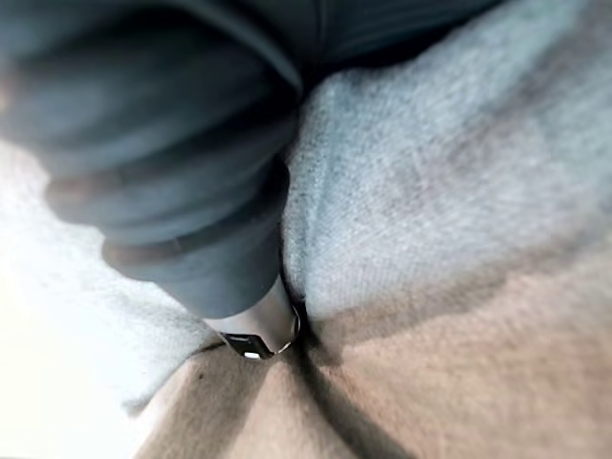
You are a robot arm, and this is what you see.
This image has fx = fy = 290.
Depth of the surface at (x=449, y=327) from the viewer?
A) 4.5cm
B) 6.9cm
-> A
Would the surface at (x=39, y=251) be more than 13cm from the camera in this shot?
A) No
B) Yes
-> A
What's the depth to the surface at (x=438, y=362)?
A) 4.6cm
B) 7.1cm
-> A
